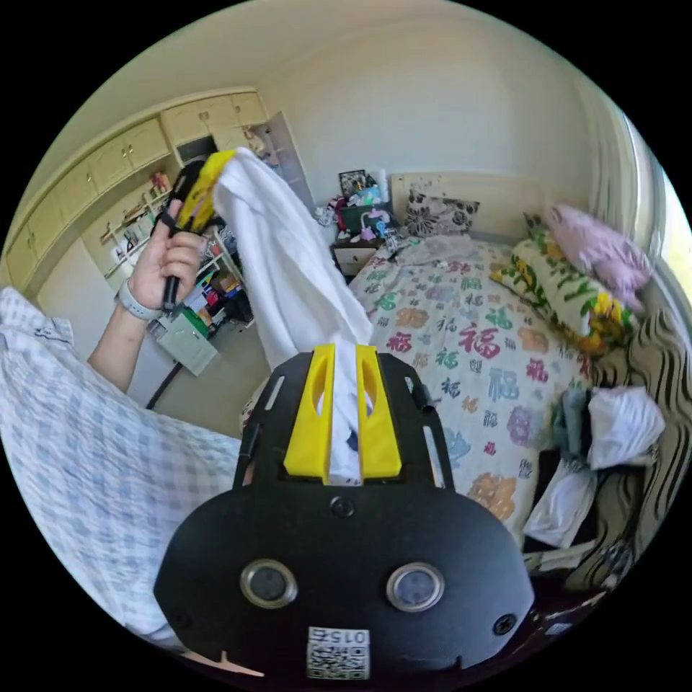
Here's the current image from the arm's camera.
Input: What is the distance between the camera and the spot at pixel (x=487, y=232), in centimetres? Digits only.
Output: 122.2
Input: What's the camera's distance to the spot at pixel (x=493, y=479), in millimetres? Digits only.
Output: 417
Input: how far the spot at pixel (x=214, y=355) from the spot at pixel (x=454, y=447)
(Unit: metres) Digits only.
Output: 2.153
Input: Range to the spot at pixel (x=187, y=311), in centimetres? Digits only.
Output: 157.2
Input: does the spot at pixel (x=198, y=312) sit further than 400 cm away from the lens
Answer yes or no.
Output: No
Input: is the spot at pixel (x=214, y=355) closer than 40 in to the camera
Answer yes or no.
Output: No
